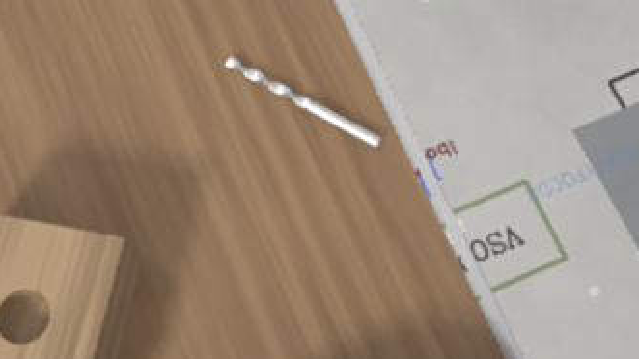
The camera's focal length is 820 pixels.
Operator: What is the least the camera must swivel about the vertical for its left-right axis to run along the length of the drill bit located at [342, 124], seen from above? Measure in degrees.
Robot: 30
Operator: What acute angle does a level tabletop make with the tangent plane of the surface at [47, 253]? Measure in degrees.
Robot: 0
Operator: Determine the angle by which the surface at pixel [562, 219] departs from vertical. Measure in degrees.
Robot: 90
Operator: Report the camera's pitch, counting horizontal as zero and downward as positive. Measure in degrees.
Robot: 75
